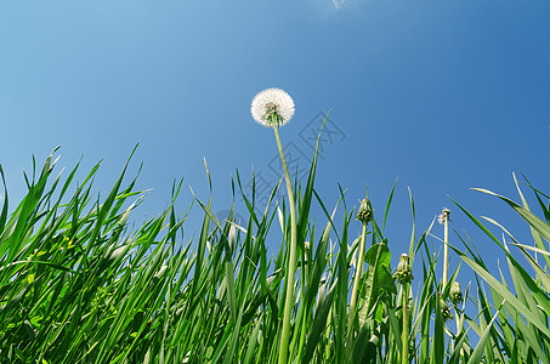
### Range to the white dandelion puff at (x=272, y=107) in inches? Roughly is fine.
21in

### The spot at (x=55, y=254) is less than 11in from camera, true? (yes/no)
no

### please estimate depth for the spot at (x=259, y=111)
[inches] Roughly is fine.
22in

